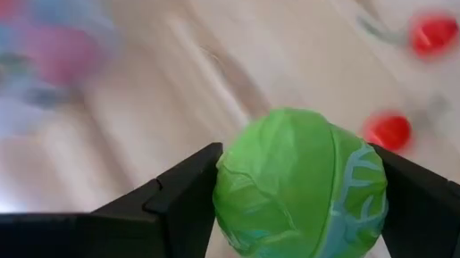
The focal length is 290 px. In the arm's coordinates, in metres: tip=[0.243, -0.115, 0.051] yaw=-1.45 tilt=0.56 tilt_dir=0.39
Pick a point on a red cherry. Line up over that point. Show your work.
Red cherry: pixel (388, 131)
Where the gripper would land: (298, 158)
Gap right in the picture ≈ 0.044 m
Gap up in the picture ≈ 0.015 m
Picture right, in the arm's axes = (cos(yaw), sin(yaw)) = (cos(-1.45), sin(-1.45)) = (0.121, -0.993)
Picture up, in the arm's axes = (-sin(yaw), cos(yaw)) = (0.993, 0.121)
Move = gap right × picture right + gap up × picture up = 0.044 × (0.121, -0.993) + 0.015 × (0.993, 0.121) = (0.020, -0.042) m
Target = tip + move = (0.243, -0.115) + (0.020, -0.042) = (0.263, -0.157) m
Length of the move = √(0.020² + (-0.042)²) = 0.047 m
Already lined up (within 0.02 m)? 0.047 ≥ 0.02, so no
